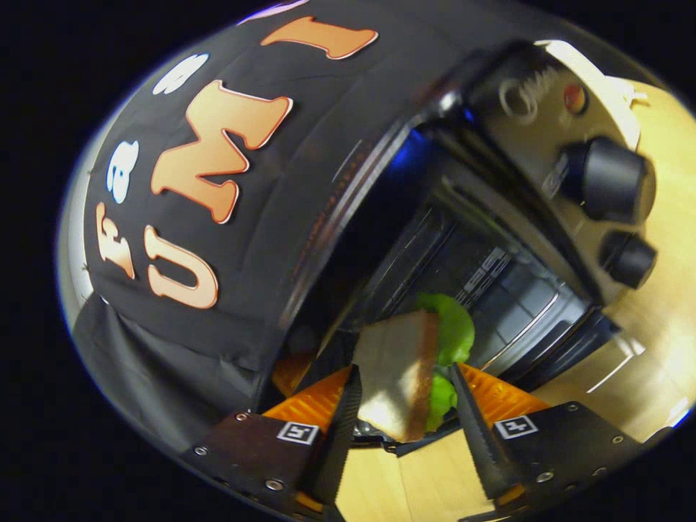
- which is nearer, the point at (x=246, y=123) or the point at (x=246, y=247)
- the point at (x=246, y=123)
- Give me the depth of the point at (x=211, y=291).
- 66.0 centimetres
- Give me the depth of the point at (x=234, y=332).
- 77.5 centimetres
